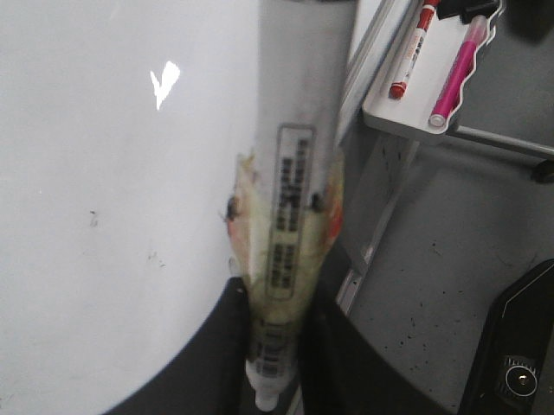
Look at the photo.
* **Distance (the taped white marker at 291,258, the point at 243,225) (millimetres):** 12
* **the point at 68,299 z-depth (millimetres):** 198
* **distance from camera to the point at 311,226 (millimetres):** 79
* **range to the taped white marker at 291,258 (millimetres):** 83
